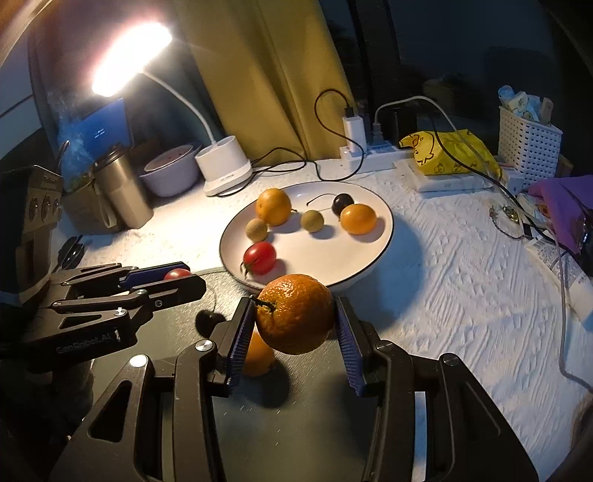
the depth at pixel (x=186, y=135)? In this image, the depth of pixel (x=186, y=135) is roughly 18.6 inches.
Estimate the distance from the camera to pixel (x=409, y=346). Pixel (x=409, y=346) lies at roughly 5.5 inches from the camera.
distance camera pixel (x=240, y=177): The distance from the camera to pixel (x=240, y=177) is 15.5 inches.
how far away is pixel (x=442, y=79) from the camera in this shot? The camera's distance to pixel (x=442, y=79) comes out to 13.1 inches.
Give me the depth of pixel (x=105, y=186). Relative to the camera, pixel (x=105, y=186) sits at a depth of 12.2 inches.
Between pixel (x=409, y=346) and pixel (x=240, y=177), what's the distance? Taking depth into account, pixel (x=409, y=346) and pixel (x=240, y=177) are 14.4 inches apart.
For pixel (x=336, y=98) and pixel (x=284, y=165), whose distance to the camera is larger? From the camera's viewpoint, the farther of pixel (x=336, y=98) and pixel (x=284, y=165) is pixel (x=284, y=165).
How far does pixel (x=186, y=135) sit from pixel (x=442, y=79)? Pixel (x=442, y=79) and pixel (x=186, y=135) sit about 24.5 inches from each other.
